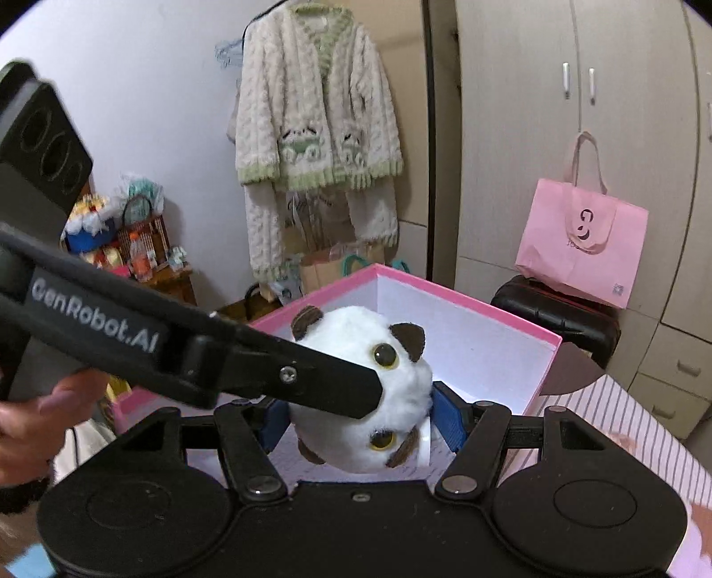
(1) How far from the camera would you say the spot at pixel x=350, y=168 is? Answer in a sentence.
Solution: The spot at pixel x=350, y=168 appears at a camera distance of 100 cm.
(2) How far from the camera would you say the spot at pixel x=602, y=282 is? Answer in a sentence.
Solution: The spot at pixel x=602, y=282 appears at a camera distance of 62 cm.
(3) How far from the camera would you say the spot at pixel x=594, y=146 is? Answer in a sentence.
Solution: The spot at pixel x=594, y=146 appears at a camera distance of 61 cm.
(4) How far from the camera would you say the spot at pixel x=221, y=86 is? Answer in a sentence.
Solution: The spot at pixel x=221, y=86 appears at a camera distance of 111 cm.
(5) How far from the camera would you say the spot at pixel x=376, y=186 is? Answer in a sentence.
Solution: The spot at pixel x=376, y=186 appears at a camera distance of 115 cm.
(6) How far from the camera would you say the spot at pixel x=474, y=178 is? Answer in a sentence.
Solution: The spot at pixel x=474, y=178 appears at a camera distance of 88 cm.
